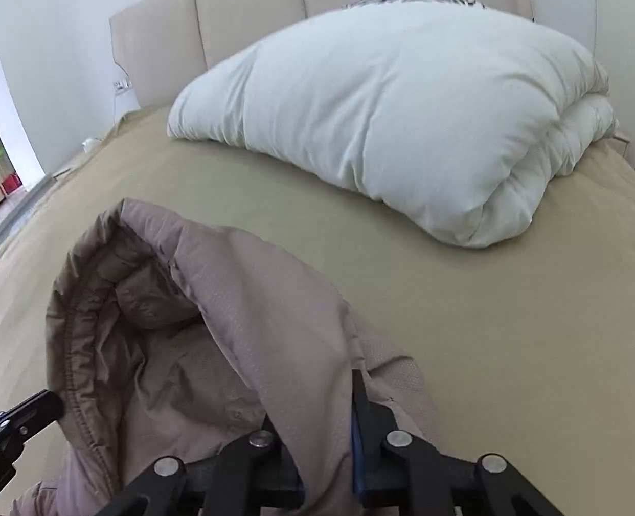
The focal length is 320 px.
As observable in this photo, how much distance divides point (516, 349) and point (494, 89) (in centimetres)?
22.1

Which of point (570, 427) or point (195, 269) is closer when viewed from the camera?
point (195, 269)

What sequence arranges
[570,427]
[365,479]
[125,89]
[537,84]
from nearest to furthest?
[365,479] → [570,427] → [537,84] → [125,89]

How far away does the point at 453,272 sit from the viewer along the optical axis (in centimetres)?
27.3

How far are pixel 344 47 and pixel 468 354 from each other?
0.334 m

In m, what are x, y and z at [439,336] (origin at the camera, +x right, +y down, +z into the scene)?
(0.095, 0.059, 0.225)

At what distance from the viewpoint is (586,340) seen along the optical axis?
7.47 inches

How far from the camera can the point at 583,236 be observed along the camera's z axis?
27.8cm

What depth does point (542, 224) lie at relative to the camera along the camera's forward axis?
0.302 m

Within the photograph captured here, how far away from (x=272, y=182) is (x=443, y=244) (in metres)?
0.261

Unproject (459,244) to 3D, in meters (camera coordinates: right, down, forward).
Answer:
(0.141, -0.016, 0.292)

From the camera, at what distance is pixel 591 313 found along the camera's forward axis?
207 millimetres

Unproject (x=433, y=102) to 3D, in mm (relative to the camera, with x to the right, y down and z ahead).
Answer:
(99, -140, 239)

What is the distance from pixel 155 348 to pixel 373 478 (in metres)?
0.188

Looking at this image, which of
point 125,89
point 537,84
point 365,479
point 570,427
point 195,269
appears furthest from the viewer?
point 125,89

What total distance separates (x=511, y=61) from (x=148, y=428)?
436 mm

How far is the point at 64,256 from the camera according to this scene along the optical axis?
427 millimetres

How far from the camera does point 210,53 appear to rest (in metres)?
1.068

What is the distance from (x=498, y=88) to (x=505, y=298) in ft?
0.623

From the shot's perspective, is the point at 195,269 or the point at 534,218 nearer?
the point at 195,269

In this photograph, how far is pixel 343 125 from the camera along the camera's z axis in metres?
0.314

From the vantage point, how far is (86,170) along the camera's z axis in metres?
0.821

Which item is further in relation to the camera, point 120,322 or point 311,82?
point 311,82
